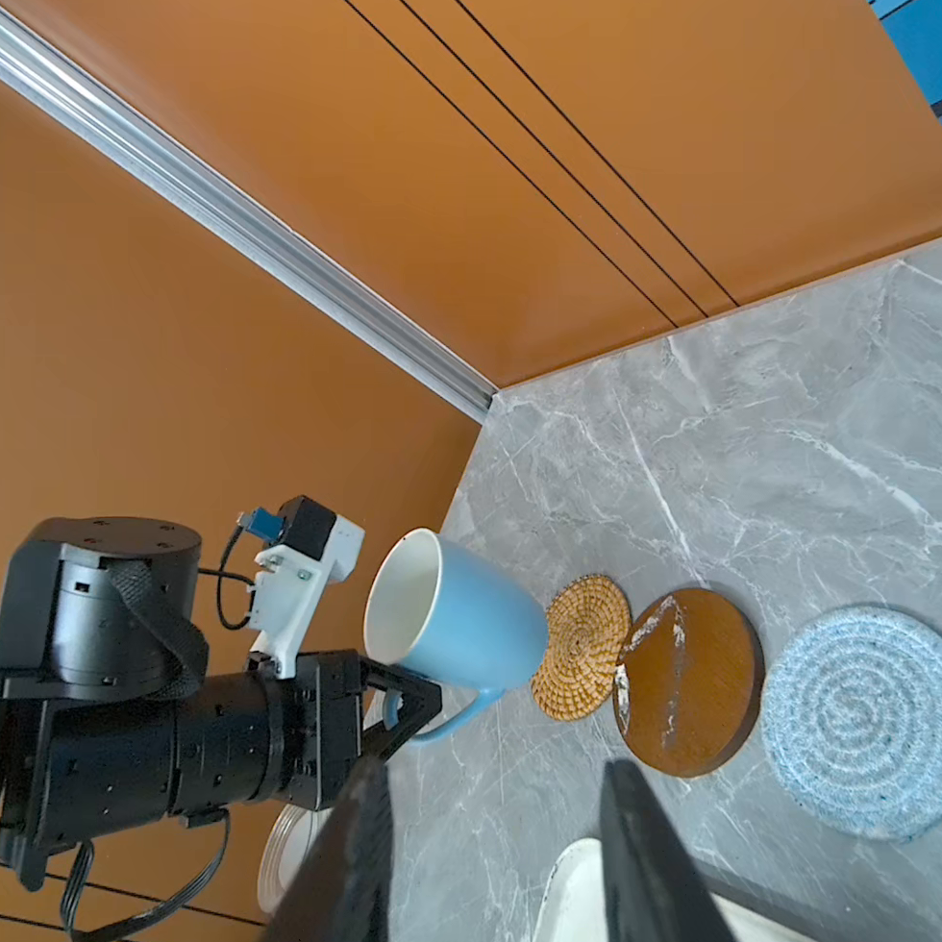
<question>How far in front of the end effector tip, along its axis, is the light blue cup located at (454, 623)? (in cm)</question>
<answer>approx. 23.5 cm</answer>
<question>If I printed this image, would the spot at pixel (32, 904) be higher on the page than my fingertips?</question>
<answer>no</answer>
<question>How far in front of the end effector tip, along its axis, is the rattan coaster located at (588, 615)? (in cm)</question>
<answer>approx. 33.0 cm</answer>
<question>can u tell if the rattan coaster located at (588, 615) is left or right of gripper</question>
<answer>right</answer>
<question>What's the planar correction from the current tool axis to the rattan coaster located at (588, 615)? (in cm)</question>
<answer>right by 7.0 cm, down by 27.0 cm</answer>
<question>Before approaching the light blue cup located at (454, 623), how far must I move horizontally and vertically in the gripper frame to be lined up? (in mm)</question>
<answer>left by 28 mm, down by 188 mm</answer>
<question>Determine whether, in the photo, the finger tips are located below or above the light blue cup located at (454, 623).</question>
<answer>below</answer>
